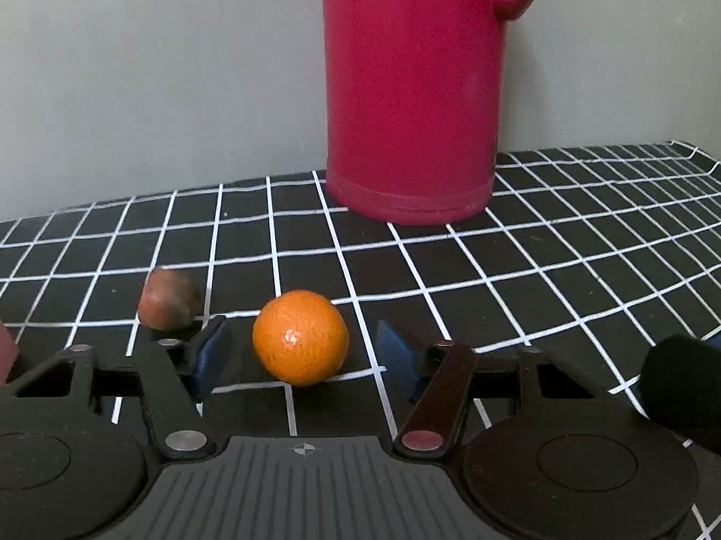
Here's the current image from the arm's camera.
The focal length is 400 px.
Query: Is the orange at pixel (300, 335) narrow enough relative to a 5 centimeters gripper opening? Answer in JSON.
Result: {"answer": true}
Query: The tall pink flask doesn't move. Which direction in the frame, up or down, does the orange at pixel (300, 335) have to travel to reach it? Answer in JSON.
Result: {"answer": "up"}
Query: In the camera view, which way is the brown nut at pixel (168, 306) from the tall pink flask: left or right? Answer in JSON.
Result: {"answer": "left"}
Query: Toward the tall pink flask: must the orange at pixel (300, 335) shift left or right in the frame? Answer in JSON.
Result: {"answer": "right"}
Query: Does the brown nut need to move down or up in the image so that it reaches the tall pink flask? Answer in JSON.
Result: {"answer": "up"}
